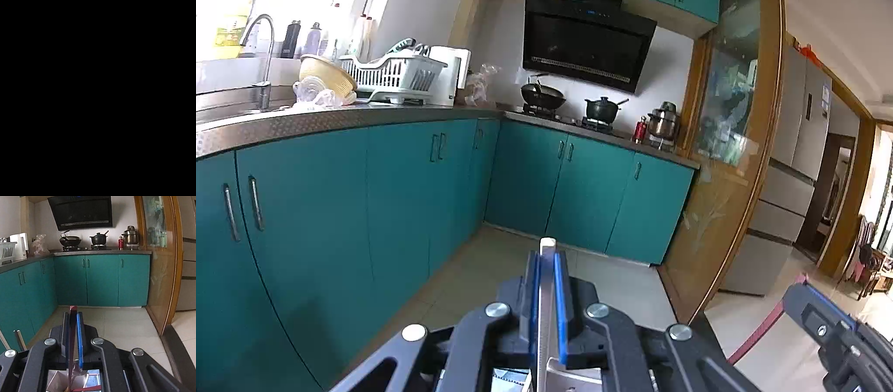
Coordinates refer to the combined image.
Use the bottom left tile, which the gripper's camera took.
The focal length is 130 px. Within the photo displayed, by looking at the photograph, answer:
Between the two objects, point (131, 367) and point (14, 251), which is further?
point (14, 251)

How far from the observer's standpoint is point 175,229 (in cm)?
86.7

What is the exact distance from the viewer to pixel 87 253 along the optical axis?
1578mm

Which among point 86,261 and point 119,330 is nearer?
point 119,330

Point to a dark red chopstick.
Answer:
(71,349)

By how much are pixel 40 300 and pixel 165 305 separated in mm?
1313

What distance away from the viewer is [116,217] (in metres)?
1.86

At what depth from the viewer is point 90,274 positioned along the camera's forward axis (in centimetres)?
167.8

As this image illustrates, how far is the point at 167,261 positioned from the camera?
1.14m

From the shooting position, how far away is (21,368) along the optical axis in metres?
0.06

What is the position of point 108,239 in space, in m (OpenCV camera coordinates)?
(0.198, -0.885, 1.990)

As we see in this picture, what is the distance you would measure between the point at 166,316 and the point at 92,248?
52.07 inches

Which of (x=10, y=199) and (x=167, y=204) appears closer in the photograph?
(x=167, y=204)

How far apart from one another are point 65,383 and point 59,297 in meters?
1.65

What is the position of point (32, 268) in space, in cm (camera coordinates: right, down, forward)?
(-62.4, -24.2, 111.3)

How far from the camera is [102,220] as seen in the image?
1782 millimetres

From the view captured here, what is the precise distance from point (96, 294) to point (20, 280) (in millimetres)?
1048

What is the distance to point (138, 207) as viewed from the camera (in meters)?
1.70
